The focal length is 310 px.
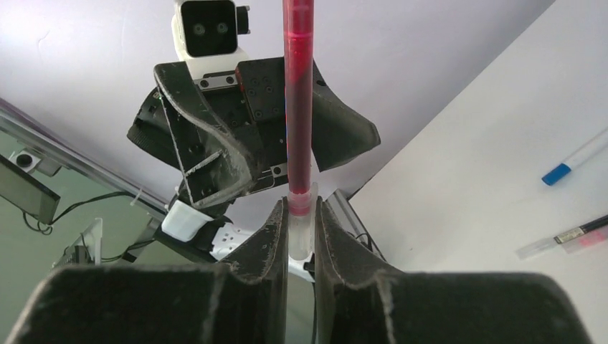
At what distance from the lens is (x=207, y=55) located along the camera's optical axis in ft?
0.797

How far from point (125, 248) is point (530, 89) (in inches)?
36.34

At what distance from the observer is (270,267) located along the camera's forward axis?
73mm

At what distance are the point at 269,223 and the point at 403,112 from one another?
2.322ft

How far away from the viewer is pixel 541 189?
438 millimetres

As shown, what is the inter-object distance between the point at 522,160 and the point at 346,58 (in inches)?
15.43

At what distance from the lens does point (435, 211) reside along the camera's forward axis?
0.551 m

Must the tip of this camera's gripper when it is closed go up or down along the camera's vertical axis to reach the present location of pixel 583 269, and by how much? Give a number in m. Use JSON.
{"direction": "down", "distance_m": 0.096}

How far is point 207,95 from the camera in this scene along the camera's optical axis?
23.5 cm

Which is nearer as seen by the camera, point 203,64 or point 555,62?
point 203,64

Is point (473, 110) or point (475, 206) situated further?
point (473, 110)

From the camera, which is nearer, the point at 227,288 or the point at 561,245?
the point at 227,288

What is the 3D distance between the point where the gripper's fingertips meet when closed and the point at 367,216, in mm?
548

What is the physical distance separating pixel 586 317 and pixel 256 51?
2.124 ft

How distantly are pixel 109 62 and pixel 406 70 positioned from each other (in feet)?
2.022

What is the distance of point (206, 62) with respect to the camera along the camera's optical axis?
241 millimetres

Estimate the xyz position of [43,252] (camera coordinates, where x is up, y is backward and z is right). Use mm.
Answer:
(-193, -731, -629)

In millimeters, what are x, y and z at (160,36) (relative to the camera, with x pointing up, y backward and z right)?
(255, -577, -274)

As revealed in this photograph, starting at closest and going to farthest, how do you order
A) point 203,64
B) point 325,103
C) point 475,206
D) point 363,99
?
1. point 325,103
2. point 203,64
3. point 475,206
4. point 363,99

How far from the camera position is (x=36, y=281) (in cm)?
76.0

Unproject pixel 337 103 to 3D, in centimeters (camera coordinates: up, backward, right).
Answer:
(4.4, -20.0, 2.0)

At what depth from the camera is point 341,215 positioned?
734 millimetres

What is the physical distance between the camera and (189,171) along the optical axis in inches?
7.89

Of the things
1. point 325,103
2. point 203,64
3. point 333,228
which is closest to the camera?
point 333,228

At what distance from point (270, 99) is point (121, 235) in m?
0.661

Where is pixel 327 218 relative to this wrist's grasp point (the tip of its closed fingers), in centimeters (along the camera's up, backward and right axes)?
(0.0, 3.3, 0.9)

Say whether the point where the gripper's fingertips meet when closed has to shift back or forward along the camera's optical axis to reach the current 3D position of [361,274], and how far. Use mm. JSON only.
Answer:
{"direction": "back", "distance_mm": 82}
